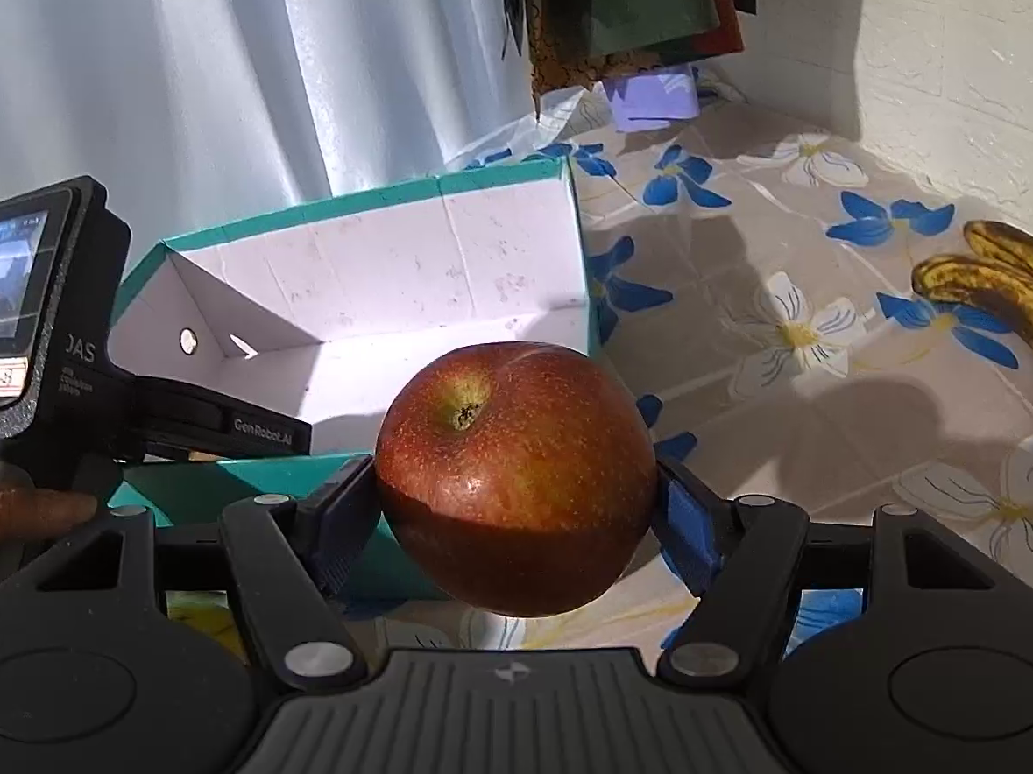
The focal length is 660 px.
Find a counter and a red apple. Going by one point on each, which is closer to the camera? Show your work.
Counter: pixel (809, 248), depth ≈ 42.7 cm
Red apple: pixel (517, 475), depth ≈ 10.5 cm
Comparison: 10.5 < 42.7
Closer: red apple
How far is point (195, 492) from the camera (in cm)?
23.6
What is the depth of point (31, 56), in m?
0.41
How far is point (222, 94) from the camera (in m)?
0.53
